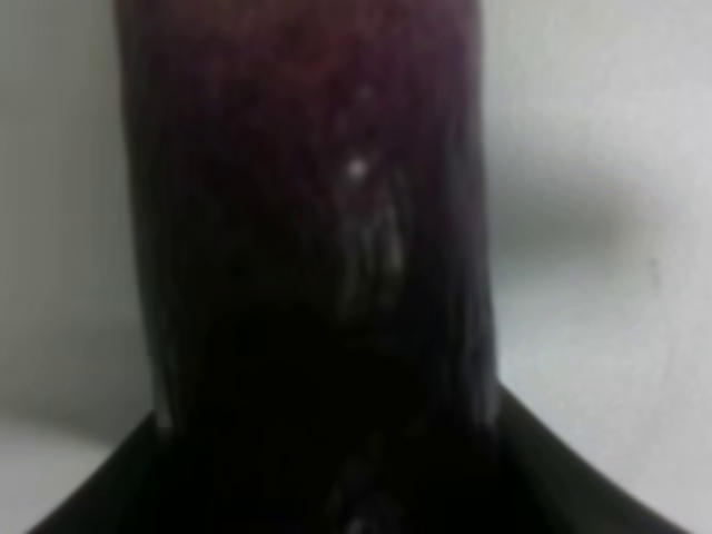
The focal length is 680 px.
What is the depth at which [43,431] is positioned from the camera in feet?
0.402

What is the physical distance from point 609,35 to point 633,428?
0.076 meters

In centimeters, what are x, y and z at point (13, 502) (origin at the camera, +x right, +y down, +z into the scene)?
(-6.6, 4.2, 13.0)

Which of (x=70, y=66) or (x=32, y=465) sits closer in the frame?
(x=70, y=66)

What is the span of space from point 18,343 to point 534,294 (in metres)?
0.086

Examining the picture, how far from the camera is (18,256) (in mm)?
106

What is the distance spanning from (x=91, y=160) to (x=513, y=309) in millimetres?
71

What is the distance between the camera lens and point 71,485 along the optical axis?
0.130 m

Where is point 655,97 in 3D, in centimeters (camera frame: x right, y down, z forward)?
(4.3, -2.7, 10.1)

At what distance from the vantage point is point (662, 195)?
0.109m

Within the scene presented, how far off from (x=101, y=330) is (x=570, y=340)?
3.17 inches

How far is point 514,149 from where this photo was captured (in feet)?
0.339

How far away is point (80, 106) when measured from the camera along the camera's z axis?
9.5 cm

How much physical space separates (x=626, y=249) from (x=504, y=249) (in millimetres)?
20

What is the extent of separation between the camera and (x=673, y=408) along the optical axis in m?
0.132

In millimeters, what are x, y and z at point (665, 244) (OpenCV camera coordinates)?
(50, -6, 113)

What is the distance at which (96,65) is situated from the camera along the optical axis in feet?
0.306

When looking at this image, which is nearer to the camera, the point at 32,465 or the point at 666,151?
the point at 666,151

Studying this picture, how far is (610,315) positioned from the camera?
12.0 centimetres

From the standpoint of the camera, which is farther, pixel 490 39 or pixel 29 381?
pixel 29 381

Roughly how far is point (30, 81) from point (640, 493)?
0.134 metres
